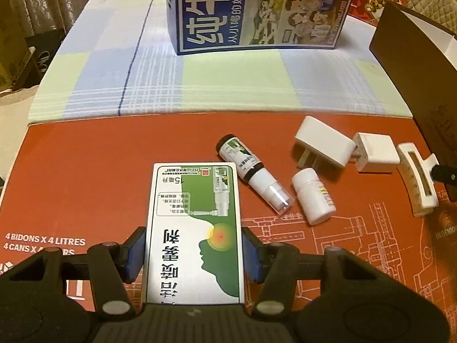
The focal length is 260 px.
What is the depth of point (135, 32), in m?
0.394
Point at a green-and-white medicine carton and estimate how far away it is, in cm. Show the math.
Location: (194, 230)
Endpoints: (146, 233), (241, 233)
Apparent size = 241 - 146 = 95 px
Real size ≈ 5.1 cm
Distance = focal length * real size / apparent size = 260 * 5.1 / 95 = 14.0 cm
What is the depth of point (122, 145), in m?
0.270
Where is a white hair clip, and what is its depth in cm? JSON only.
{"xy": [418, 179], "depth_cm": 21.3}
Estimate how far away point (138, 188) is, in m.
0.243
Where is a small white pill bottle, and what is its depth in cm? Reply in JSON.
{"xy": [312, 196], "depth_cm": 21.0}
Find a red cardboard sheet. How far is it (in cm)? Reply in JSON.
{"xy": [88, 170], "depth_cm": 25.3}
